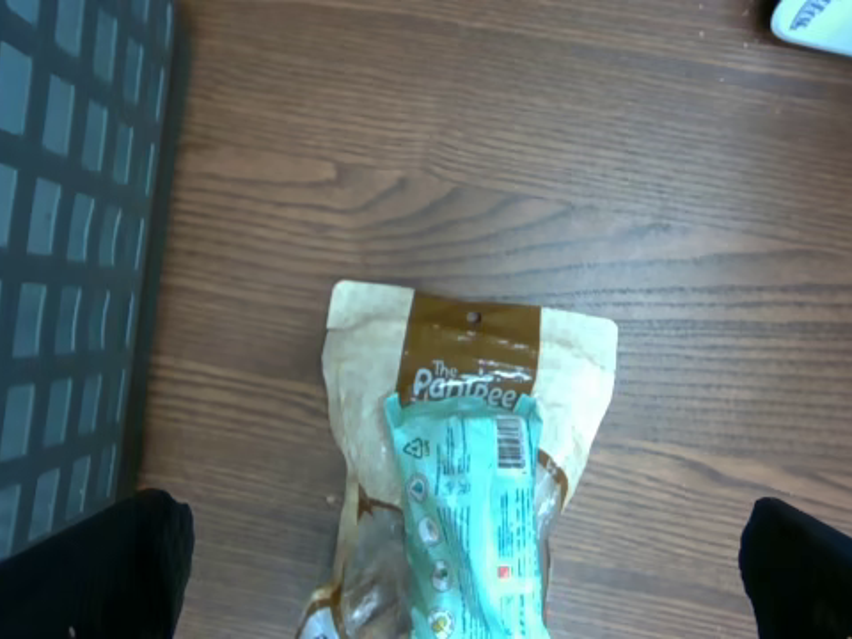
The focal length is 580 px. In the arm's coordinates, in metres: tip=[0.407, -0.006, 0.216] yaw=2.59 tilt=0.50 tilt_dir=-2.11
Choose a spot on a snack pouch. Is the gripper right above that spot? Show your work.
Snack pouch: at (444, 364)
Where the gripper would land: (460, 406)
Offset right in the picture ≈ -0.008 m
Offset up in the picture ≈ 0.019 m
Picture right, in the arm's axes = (cos(yaw), sin(yaw)) = (cos(2.59), sin(2.59)) = (-0.852, 0.524)
Picture up, in the arm's axes = (-sin(yaw), cos(yaw)) = (-0.524, -0.852)
Move = offset right × picture right + offset up × picture up = -0.008 × (-0.852, 0.524) + 0.019 × (-0.524, -0.852) = (-0.003, -0.020) m
Target = tip + move = (0.407, -0.006) + (-0.003, -0.020) = (0.404, -0.026) m
Distance to move = √((-0.003)² + (-0.020)²) = 0.02022 m
Lined up (within 0.02 m)? 0.02022 ≥ 0.02, so no
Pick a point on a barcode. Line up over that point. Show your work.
Barcode: at (512, 425)
Where the gripper would land: (460, 406)
Offset right in the picture ≈ 0.025 m
Offset up in the picture ≈ -0.010 m
Picture right, in the arm's axes = (cos(yaw), sin(yaw)) = (cos(2.59), sin(2.59)) = (-0.852, 0.524)
Picture up, in the arm's axes = (-sin(yaw), cos(yaw)) = (-0.524, -0.852)
Move = offset right × picture right + offset up × picture up = 0.025 × (-0.852, 0.524) + (-0.010) × (-0.524, -0.852) = (-0.016, 0.022) m
Target = tip + move = (0.407, -0.006) + (-0.016, 0.022) = (0.391, 0.016) m
Distance to move = √((-0.016)² + 0.022²) = 0.027 m
Lined up to begin with (within 0.02 m)? 0.027 ≥ 0.02, so no
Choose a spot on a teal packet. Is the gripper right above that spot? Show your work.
Teal packet: at (464, 441)
Where the gripper would land: (460, 406)
Offset right in the picture ≈ 0.002 m
Offset up in the picture ≈ -0.015 m
Picture right, in the arm's axes = (cos(yaw), sin(yaw)) = (cos(2.59), sin(2.59)) = (-0.852, 0.524)
Picture up, in the arm's axes = (-sin(yaw), cos(yaw)) = (-0.524, -0.852)
Move = offset right × picture right + offset up × picture up = 0.002 × (-0.852, 0.524) + (-0.015) × (-0.524, -0.852) = (0.006, 0.014) m
Target = tip + move = (0.407, -0.006) + (0.006, 0.014) = (0.413, 0.008) m
Distance to move = √(0.006² + 0.014²) = 0.015 m
Lined up (within 0.02 m)? 0.015 < 0.02, so yes
